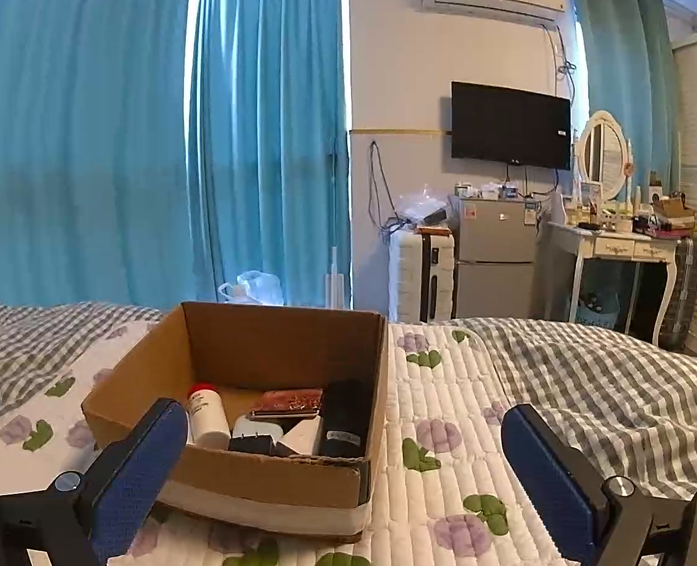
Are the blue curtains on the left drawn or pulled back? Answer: Mostly drawn
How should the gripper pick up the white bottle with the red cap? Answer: Reach in from above and grip its sides gently
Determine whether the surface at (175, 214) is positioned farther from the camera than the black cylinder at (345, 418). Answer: Yes.
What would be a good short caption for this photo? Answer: Robot gripper facing a box of items on a bed
